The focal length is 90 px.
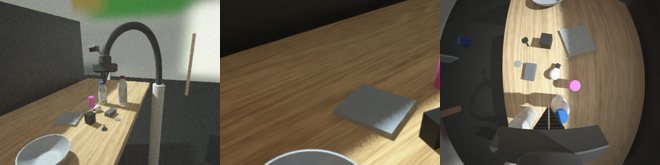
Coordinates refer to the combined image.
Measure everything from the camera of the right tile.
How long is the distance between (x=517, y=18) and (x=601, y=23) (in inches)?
13.66

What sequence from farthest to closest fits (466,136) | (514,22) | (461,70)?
(466,136)
(461,70)
(514,22)

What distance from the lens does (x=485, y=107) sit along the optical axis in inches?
50.30

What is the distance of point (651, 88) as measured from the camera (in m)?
0.249

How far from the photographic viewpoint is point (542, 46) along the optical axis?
277 mm

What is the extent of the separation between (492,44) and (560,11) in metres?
1.418

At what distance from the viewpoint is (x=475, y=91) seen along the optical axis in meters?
1.284

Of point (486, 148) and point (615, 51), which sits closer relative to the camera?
point (615, 51)

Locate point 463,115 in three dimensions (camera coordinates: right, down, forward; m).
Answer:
(-2.009, 0.782, 1.351)

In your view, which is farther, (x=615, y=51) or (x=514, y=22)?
(x=514, y=22)

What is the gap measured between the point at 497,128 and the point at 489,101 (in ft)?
1.648

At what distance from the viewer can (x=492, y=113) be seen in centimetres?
127.2

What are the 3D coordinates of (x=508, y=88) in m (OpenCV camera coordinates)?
(-0.152, 0.023, 0.311)

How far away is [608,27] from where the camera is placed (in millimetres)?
275

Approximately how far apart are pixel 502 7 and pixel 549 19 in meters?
1.783

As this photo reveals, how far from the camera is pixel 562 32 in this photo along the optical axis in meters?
0.281

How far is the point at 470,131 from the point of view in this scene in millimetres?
1361
